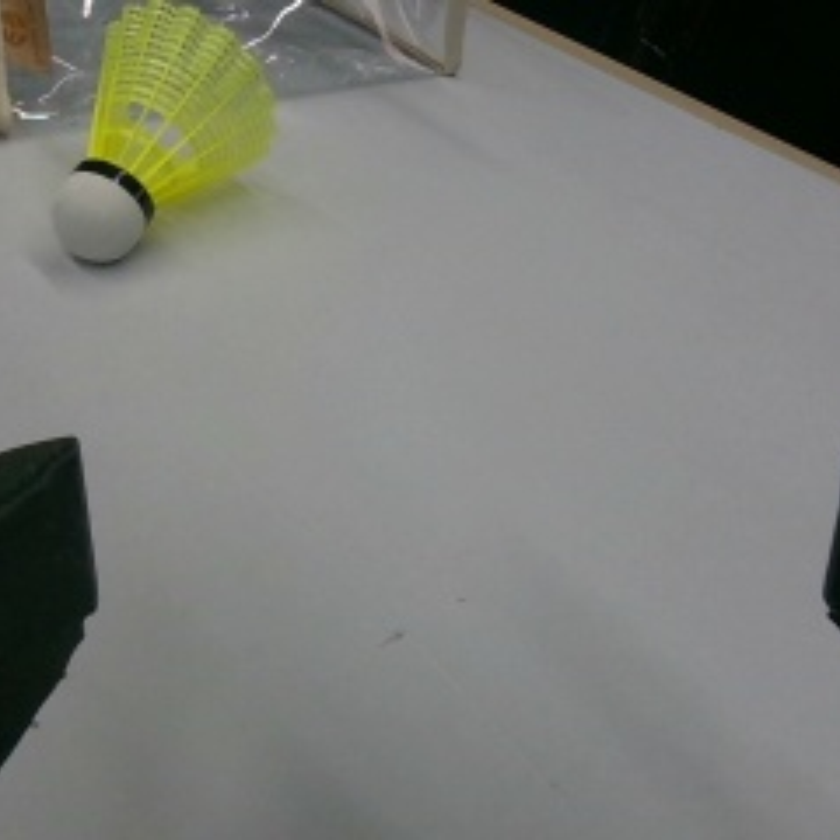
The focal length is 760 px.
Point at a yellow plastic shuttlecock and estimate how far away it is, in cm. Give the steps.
Location: (187, 103)
Opposite edges: (95, 121), (246, 167)
Span in the image = sqrt((246 - 95)**2 + (167 - 121)**2) = 158 px
Real span ~ 5.0 cm
Distance = focal length * real span / span in the image = 760 * 5.0 / 158 = 24.1 cm
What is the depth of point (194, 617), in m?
0.157
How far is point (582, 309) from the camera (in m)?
0.268
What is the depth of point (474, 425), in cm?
21.5
